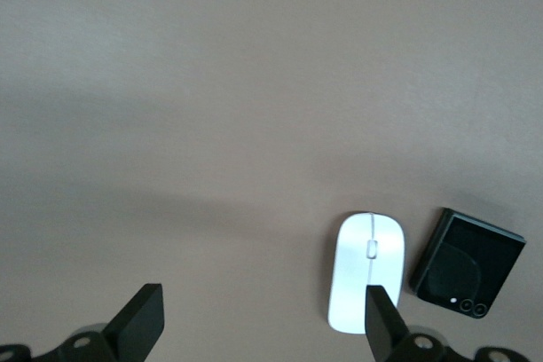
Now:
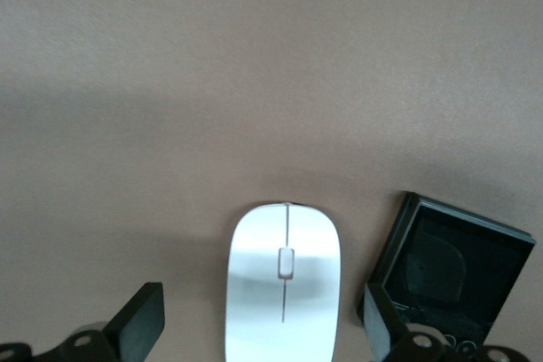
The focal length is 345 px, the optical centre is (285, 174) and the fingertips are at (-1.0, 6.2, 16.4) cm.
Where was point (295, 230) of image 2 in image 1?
[377, 229]
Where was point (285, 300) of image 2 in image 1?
[370, 272]
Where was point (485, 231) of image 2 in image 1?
[494, 234]
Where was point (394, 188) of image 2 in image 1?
[436, 204]
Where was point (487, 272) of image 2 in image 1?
[494, 260]
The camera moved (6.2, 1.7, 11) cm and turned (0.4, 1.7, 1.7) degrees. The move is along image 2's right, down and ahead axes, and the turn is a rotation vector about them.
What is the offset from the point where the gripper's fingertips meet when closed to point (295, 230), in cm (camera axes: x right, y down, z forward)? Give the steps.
Match in image 1: (377, 229)
Lens distortion: small
Corrected for the turn = (377, 229) rotated by (-0.4, -1.7, -1.7) degrees = (368, 228)
Disparity in x = 368 - 295 = 73 px
Pixels from centre = 368 - 285 = 83 px
Depth = (focal length · move right - pixels from centre · move ahead) / disparity = (345 · 6.2 - 83 · 11) / 73 = (2139 - 913) / 73 = 1226 / 73 = 16.8 cm
Right of the camera = (x - centre x) · depth / focal length = (295 - 285) · 16.8 / 345 = 0.5 cm
Down from the camera = (y - centre y) · depth / focal length = (230 - 174) · 16.8 / 345 = 2.7 cm
From the fingertips = (right, down, depth) - fingertips = (0.5, 2.7, 16.8) - (-1.0, 6.2, 16.4) = (1.5, -3.5, 0.4) cm
If I closed now, would that point be between the fingertips? no
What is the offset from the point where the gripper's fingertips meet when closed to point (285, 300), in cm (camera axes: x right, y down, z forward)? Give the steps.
Match in image 1: (370, 272)
Lens distortion: small
Corrected for the turn = (370, 272) rotated by (-0.4, -1.7, -1.7) degrees = (362, 272)
Disparity in x = 362 - 285 = 77 px
Pixels from centre = 362 - 285 = 77 px
Depth = (focal length · move right - pixels from centre · move ahead) / disparity = (345 · 6.2 - 77 · 11) / 77 = (2139 - 847) / 77 = 1292 / 77 = 16.8 cm
Right of the camera = (x - centre x) · depth / focal length = (285 - 285) · 16.8 / 345 = 0.0 cm
Down from the camera = (y - centre y) · depth / focal length = (300 - 174) · 16.8 / 345 = 6.1 cm
From the fingertips = (right, down, depth) - fingertips = (0.0, 6.1, 16.8) - (-1.0, 6.2, 16.4) = (1.0, -0.1, 0.4) cm
If I closed now, would that point be between the fingertips? yes
